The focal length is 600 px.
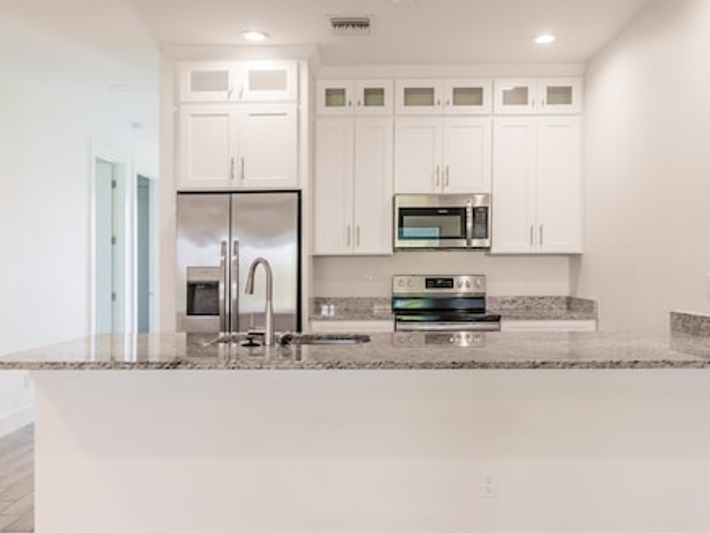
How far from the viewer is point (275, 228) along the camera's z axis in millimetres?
4059

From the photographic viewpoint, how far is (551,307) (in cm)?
465

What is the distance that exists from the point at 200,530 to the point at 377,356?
3.45 ft

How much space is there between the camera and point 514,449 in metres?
2.35

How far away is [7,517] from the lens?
308 cm

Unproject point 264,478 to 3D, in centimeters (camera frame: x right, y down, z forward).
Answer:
(-36, 85, 242)

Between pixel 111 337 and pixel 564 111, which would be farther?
pixel 564 111

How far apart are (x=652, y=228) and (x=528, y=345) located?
4.27ft

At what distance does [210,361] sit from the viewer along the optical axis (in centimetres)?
211

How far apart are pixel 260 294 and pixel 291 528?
1879 mm

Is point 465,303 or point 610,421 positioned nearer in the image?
point 610,421

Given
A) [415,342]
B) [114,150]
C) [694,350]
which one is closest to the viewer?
[694,350]

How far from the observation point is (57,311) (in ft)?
17.2

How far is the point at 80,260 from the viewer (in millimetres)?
5607

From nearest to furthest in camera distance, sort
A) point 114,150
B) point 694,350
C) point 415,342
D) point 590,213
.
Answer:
point 694,350 < point 415,342 < point 590,213 < point 114,150

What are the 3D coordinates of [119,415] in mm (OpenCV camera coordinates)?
(-929, 594, 2473)

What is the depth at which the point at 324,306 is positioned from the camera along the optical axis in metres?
4.71

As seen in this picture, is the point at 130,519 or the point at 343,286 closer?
the point at 130,519

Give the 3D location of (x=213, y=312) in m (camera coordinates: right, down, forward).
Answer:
(-0.92, 0.31, 4.02)

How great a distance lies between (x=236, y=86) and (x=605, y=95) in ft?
8.05

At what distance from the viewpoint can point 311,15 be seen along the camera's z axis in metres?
3.52

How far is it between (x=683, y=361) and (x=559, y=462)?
0.66 meters

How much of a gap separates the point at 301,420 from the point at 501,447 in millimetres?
812
